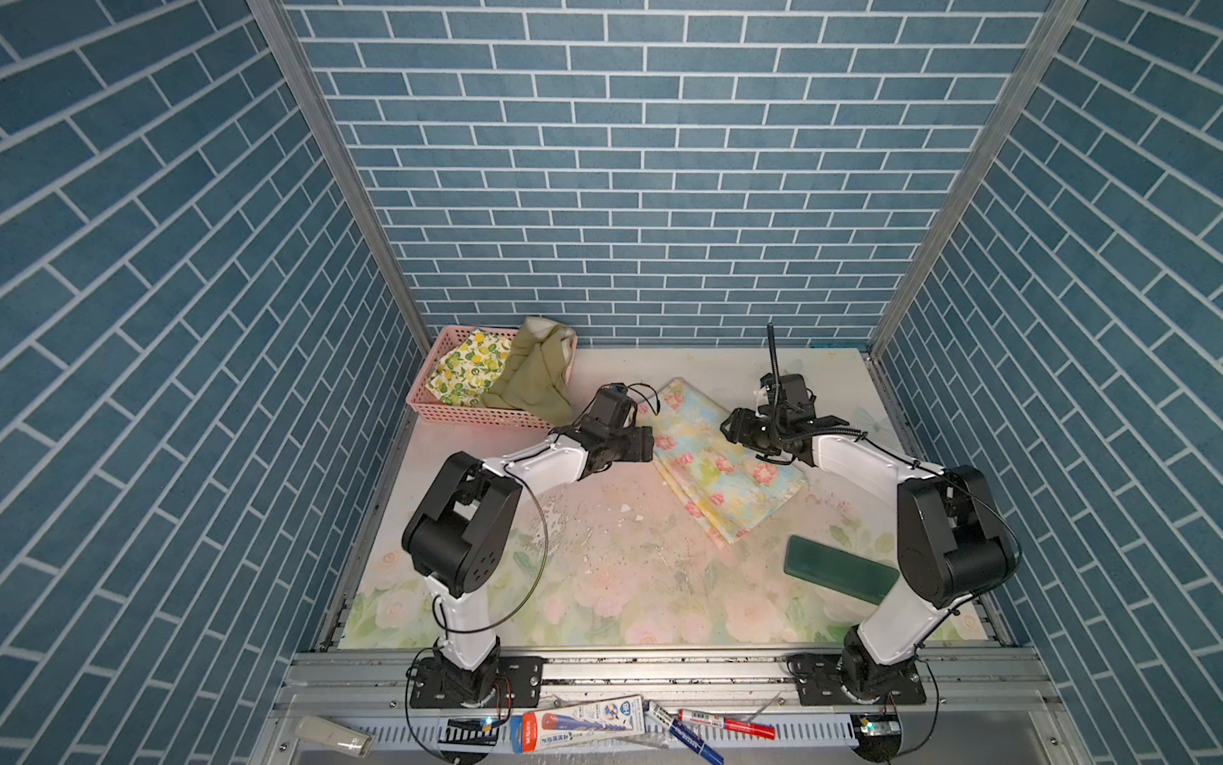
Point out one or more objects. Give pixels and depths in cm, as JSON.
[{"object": "aluminium front rail", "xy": [1000, 709], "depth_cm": 77.5}, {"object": "olive green skirt", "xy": [534, 375], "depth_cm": 107.5}, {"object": "pink plastic basket", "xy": [498, 375], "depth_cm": 114.7}, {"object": "lemon print skirt", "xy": [457, 368], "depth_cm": 114.5}]
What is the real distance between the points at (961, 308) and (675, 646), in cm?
86.9
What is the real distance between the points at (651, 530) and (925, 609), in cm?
49.4
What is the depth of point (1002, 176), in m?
0.862
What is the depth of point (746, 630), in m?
0.810
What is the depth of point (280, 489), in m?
0.747
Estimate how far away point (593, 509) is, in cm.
95.1
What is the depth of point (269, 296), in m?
0.728
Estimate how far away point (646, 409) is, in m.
0.803
